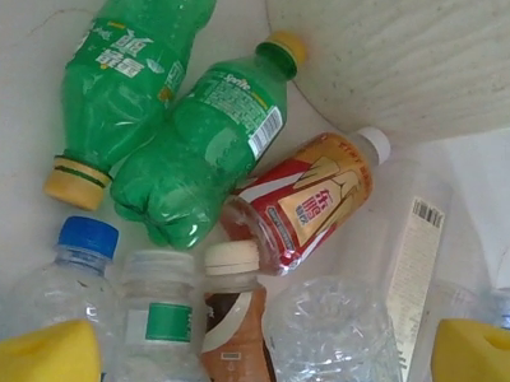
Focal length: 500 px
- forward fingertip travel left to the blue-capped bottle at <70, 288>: 12.7 centimetres
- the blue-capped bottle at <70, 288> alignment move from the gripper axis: Left 9.6 centimetres; down 9.4 centimetres
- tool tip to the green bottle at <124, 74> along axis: 18.3 centimetres
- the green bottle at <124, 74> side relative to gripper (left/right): Left
